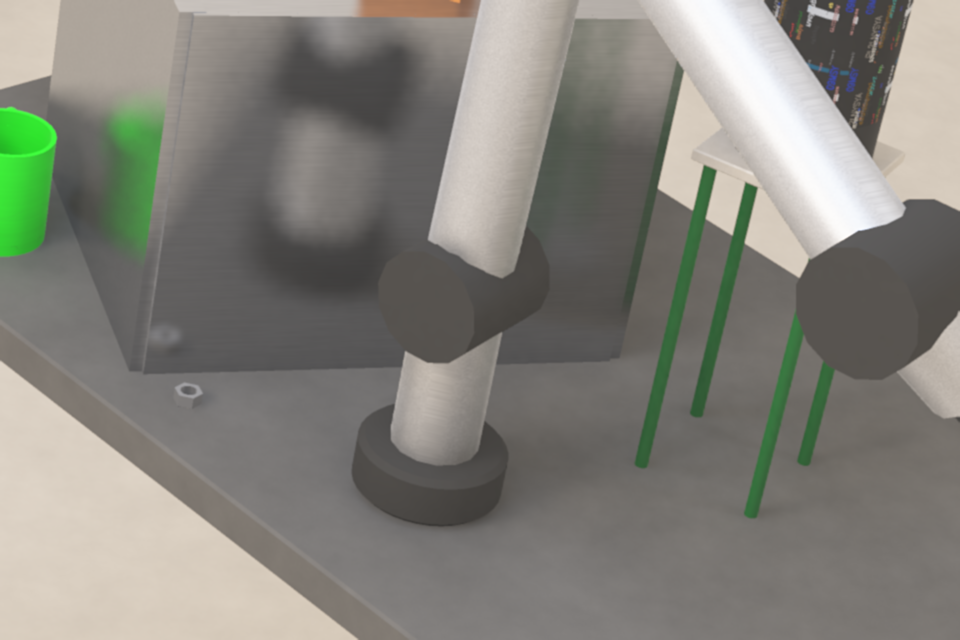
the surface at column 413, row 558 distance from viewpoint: 2.2 m
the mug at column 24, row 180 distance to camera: 2.4 m
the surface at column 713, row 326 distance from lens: 2.3 m
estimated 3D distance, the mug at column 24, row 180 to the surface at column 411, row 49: 0.3 m
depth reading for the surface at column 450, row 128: 2.3 m
